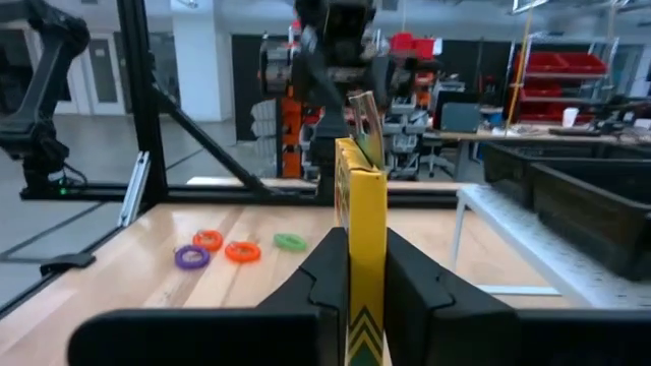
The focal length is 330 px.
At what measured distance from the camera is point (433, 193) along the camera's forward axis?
2.347ft

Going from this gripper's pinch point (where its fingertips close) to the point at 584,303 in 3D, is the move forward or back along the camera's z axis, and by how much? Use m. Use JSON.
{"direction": "forward", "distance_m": 0.080}

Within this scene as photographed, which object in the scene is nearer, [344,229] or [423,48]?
[344,229]

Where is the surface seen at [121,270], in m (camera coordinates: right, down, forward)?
(-0.280, 0.118, 0.442)

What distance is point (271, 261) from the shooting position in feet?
1.562

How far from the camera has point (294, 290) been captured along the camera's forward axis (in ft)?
0.209

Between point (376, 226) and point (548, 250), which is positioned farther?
point (548, 250)

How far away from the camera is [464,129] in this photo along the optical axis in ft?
6.990

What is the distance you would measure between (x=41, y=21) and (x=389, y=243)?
847mm

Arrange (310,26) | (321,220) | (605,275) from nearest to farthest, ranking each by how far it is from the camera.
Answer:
(605,275) < (310,26) < (321,220)

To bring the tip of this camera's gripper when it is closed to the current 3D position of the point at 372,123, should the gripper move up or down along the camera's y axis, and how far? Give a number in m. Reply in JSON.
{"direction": "up", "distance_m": 0.037}

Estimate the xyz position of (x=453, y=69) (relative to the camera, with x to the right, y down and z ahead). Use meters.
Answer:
(1.553, -1.417, 4.040)

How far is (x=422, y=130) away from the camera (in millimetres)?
2199

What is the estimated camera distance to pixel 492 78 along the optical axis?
152.51 inches

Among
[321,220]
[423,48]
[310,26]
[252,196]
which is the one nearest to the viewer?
[310,26]

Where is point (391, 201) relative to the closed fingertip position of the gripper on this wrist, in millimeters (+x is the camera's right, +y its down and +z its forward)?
(120, 18, 568)

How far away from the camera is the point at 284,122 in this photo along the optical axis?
263.6 cm

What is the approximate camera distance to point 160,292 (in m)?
0.401

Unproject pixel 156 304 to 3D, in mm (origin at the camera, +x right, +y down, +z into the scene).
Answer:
(-200, 140, 378)

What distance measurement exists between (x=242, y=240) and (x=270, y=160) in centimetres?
233.4

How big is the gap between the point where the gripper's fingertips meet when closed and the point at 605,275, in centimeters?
19.9

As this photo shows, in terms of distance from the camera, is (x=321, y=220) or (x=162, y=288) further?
(x=321, y=220)

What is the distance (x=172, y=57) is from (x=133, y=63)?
464.1cm

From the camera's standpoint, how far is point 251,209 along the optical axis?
2.150ft

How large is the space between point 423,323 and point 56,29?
882mm

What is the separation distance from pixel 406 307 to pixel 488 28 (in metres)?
5.024

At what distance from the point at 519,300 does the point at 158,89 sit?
669mm
